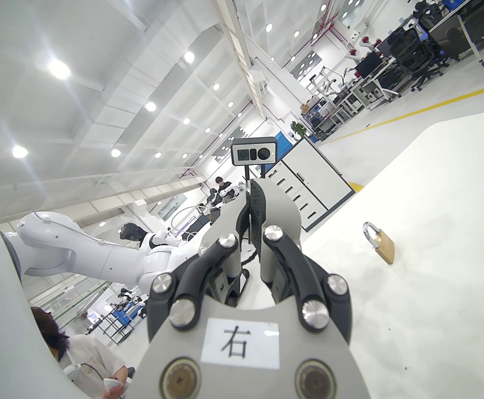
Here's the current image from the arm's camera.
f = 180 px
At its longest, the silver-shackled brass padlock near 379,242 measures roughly 6.4cm.
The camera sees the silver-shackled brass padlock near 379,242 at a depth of 26.6cm.
